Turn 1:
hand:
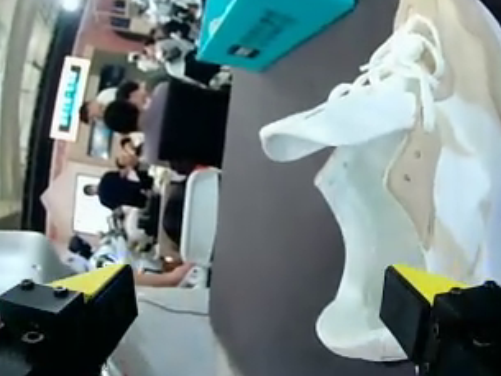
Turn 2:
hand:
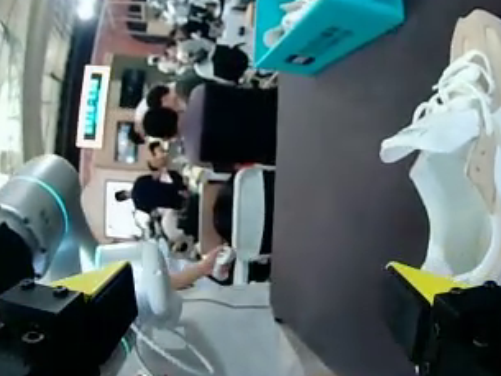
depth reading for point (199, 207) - 282.3 cm.
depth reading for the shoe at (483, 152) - 22.7 cm.
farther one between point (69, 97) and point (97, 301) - Point (69, 97).
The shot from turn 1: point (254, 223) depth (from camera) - 67.4 cm.
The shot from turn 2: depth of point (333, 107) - 67.5 cm.
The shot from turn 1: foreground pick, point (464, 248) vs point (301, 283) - Point (464, 248).
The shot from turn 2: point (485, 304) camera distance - 7.0 cm.
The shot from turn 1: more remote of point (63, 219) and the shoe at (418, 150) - Point (63, 219).
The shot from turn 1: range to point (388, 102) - 17.1 cm.
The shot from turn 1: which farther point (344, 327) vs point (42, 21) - Point (42, 21).
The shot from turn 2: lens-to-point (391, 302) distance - 10.3 cm.
